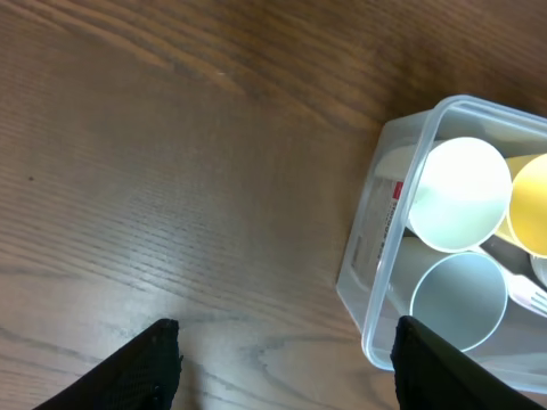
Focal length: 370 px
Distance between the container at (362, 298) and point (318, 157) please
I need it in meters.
0.123 meters

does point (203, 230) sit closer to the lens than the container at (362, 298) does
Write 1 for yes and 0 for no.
0

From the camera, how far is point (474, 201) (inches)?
9.8 inches

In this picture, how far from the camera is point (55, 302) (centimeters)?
30.4 centimeters

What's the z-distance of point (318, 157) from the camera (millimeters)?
317 millimeters

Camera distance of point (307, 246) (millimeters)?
329 millimeters

